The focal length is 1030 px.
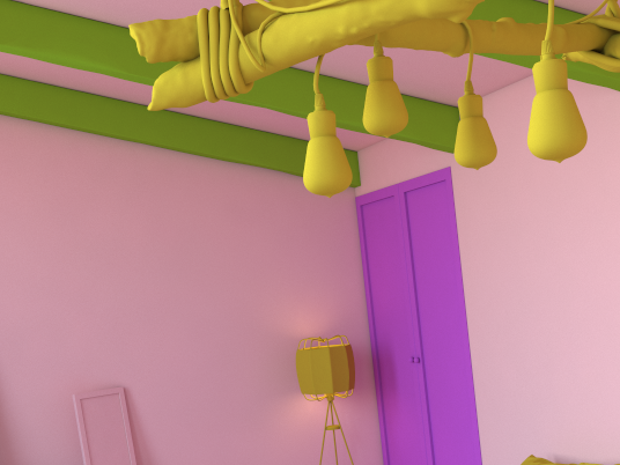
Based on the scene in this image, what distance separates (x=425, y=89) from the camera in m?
6.48

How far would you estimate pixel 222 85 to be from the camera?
2191 millimetres

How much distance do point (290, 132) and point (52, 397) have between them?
8.93ft

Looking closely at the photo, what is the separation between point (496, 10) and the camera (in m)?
4.79

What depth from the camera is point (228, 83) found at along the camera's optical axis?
7.14 ft

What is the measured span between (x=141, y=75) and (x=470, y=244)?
93.2 inches

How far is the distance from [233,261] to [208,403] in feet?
3.69

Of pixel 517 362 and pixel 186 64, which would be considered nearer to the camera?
pixel 186 64

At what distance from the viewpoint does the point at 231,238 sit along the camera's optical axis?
810cm

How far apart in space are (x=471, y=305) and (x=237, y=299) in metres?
2.08

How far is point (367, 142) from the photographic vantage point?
805cm

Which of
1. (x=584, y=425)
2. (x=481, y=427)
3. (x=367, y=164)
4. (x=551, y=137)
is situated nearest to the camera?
(x=551, y=137)

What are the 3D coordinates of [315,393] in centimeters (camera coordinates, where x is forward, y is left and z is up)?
(776, -4, -123)

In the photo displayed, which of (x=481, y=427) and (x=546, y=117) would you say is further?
(x=481, y=427)

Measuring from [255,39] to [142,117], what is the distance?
19.1 feet

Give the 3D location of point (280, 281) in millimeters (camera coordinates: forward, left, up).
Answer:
(8206, 237, -395)

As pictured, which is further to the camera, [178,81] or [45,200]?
[45,200]

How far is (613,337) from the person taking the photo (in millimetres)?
5382

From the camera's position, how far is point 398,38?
240 cm

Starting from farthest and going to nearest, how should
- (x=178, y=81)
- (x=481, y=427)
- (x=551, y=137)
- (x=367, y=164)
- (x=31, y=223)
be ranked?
(x=367, y=164) → (x=31, y=223) → (x=481, y=427) → (x=178, y=81) → (x=551, y=137)

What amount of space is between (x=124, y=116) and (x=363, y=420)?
3090 mm

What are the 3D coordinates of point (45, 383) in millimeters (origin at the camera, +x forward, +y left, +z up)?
(7519, 1964, -1120)

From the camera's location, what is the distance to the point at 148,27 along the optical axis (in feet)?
7.14
